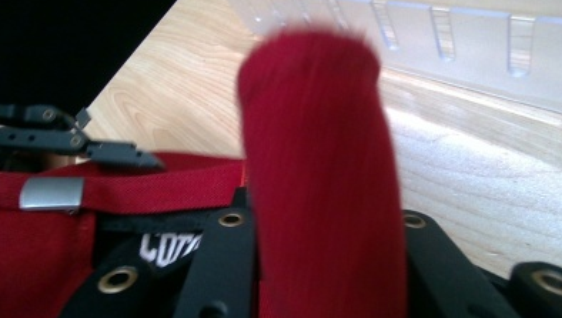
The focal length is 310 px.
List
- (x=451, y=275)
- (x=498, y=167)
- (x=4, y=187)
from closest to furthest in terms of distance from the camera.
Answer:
(x=451, y=275) → (x=4, y=187) → (x=498, y=167)

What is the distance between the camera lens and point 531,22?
0.452 ft

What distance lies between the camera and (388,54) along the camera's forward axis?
0.227 metres

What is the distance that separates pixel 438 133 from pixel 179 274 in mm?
190

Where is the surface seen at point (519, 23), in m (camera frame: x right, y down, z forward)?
(0.109, -0.062, 0.142)

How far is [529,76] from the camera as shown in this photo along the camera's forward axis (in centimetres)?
16.5

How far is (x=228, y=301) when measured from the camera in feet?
0.172

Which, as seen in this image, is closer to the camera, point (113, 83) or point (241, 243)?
point (241, 243)

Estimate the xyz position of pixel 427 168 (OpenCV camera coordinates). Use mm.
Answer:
(93, 6, 197)

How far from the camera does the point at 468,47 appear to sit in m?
0.173

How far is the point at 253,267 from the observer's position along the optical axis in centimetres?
6.2

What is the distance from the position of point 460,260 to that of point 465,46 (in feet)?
0.499

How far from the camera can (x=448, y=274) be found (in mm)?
61

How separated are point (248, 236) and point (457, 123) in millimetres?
182

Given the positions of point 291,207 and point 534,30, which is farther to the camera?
point 534,30

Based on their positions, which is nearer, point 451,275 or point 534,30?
point 451,275

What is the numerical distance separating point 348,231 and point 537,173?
0.519 ft

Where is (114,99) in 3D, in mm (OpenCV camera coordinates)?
(-238, -86, 442)

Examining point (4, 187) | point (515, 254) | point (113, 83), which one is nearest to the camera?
point (4, 187)

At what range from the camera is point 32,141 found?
5.80 inches

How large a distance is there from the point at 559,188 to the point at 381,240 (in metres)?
0.152

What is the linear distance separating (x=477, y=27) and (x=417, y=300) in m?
0.154

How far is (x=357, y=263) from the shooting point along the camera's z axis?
68 millimetres
